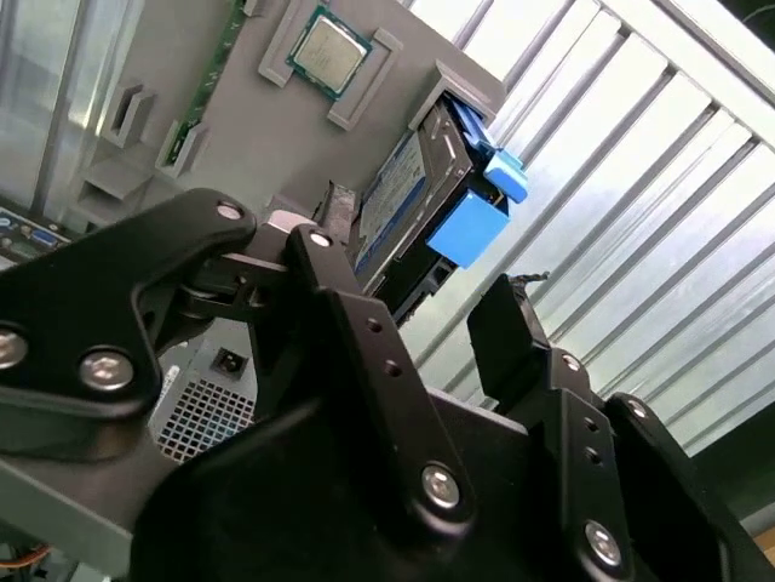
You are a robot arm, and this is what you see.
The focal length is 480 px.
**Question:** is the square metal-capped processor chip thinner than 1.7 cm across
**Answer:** No

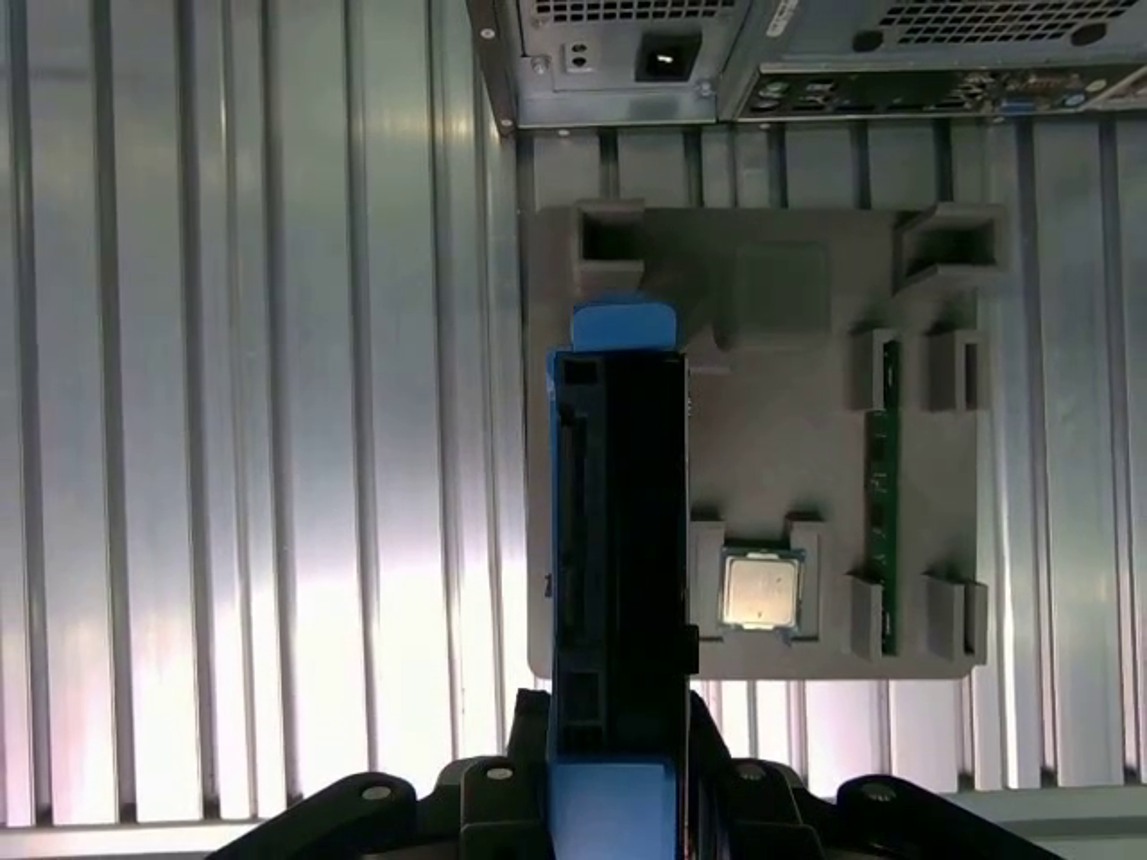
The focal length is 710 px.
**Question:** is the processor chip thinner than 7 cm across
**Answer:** Yes

